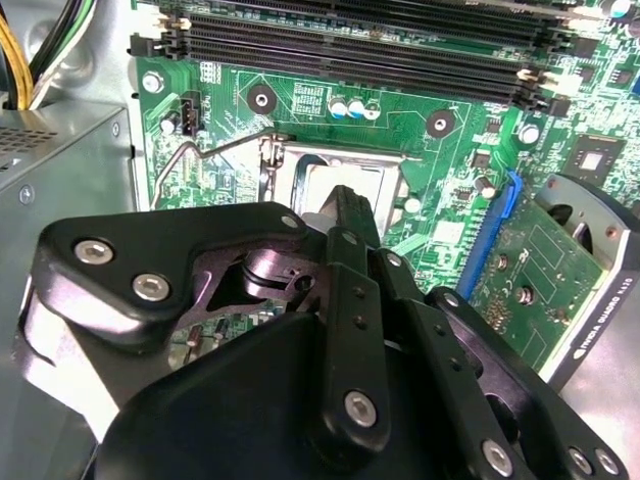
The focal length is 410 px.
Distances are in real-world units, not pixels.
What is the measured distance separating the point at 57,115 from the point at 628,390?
1.078 feet

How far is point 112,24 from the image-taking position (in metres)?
0.155

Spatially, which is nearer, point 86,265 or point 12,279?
point 86,265

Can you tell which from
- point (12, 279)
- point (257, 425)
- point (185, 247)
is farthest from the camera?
point (12, 279)

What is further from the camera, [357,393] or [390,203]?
[390,203]

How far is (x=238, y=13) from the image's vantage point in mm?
145

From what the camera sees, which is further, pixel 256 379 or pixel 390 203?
pixel 390 203

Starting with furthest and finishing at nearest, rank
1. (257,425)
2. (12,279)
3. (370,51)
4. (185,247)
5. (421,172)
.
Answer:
(421,172)
(370,51)
(12,279)
(185,247)
(257,425)

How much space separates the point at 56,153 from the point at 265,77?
0.079m

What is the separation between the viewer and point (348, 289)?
0.309 ft

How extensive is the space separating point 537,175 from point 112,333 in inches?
7.12

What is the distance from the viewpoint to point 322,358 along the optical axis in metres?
0.074

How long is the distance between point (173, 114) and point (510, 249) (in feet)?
0.495

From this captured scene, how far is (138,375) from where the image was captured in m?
0.065

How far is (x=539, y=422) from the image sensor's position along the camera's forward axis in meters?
0.088

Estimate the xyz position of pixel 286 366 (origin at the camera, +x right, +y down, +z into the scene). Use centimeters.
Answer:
(-0.6, 2.3, 7.5)

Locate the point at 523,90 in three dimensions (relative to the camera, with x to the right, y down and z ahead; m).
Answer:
(0.077, -0.057, 0.152)

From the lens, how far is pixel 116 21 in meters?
0.154

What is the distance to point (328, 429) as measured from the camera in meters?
0.060

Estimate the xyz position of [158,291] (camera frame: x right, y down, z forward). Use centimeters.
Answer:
(-2.8, 0.9, 6.9)

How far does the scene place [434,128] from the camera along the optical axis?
0.555 feet
